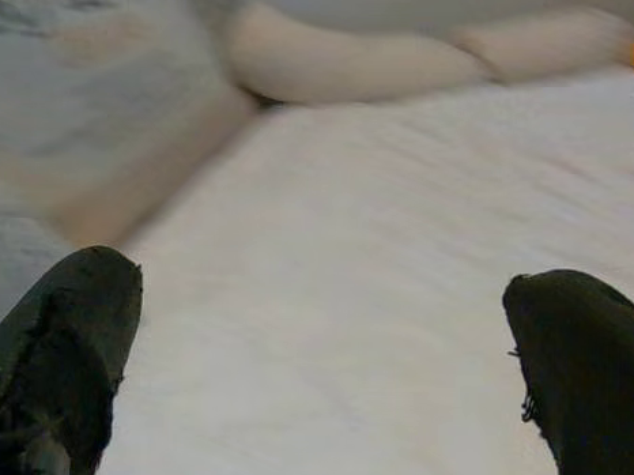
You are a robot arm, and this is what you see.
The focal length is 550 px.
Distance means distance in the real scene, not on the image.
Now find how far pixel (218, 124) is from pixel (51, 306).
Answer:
34.5 inches
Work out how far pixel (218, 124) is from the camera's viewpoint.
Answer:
36.0 inches
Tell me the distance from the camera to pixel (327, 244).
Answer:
22.4 inches
